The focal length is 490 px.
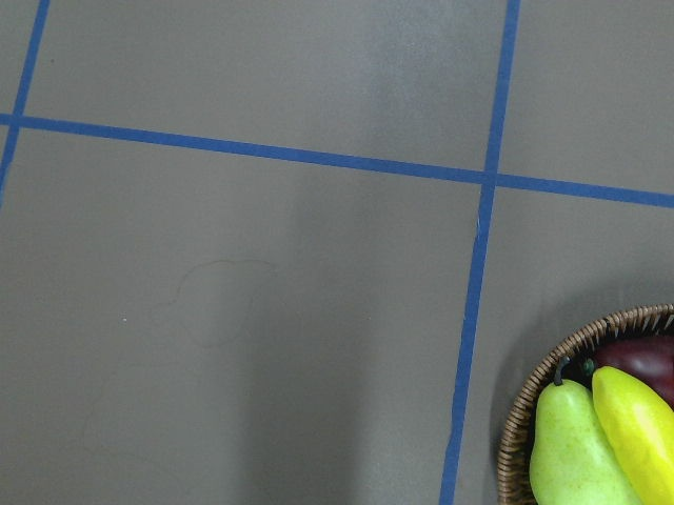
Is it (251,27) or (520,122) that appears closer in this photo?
(520,122)

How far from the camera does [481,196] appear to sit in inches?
14.75

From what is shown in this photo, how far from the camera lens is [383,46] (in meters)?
0.394

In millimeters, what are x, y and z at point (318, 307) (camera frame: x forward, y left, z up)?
(376, 14, -44)

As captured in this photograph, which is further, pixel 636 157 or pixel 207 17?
pixel 207 17

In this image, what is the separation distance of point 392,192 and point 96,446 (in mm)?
306

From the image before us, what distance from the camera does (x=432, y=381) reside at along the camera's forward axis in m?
0.363

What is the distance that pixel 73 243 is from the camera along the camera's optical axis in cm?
39.9

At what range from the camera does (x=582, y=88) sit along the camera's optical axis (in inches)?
14.82

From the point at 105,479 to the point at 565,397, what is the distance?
34.0cm

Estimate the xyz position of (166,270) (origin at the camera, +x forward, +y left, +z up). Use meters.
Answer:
(0.390, 0.137, -0.016)

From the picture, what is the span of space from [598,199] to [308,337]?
24.4 centimetres

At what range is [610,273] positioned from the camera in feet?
1.182

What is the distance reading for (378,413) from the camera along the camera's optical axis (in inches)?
14.31

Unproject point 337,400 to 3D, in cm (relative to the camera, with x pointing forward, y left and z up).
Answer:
(36.7, 0.0, -11.3)

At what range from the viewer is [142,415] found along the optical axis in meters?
0.379

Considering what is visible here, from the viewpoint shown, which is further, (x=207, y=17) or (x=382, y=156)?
(x=207, y=17)

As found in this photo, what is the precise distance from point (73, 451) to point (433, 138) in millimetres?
376

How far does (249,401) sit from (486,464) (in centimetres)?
18.2

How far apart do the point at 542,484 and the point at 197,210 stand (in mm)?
312

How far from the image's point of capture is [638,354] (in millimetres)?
303
